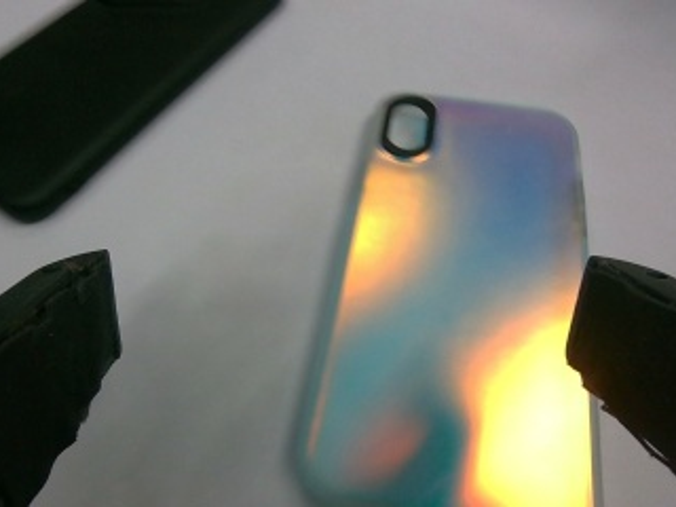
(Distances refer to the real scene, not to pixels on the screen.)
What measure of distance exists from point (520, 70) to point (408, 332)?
0.443 ft

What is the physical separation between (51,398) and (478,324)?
11.9 cm

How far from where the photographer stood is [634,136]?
192mm

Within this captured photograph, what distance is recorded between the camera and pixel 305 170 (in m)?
0.174

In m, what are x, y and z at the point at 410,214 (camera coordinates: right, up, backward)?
(0.025, 0.014, -0.165)

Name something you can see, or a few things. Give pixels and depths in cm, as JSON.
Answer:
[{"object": "case", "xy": [349, 317], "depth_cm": 14.6}]

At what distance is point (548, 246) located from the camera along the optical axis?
16.3cm

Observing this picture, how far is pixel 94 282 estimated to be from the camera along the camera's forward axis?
7.3 centimetres

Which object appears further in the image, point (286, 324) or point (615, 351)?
point (286, 324)

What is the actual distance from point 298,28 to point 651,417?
203 millimetres

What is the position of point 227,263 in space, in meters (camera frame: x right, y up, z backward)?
(-0.038, -0.003, -0.152)

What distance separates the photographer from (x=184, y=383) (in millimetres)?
132

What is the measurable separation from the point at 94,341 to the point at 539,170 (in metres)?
0.164

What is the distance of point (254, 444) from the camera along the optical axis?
0.126 meters

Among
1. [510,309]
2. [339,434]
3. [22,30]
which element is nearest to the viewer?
[339,434]

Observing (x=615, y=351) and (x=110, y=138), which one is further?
(x=110, y=138)

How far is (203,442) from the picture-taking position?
125 millimetres

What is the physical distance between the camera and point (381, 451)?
126mm
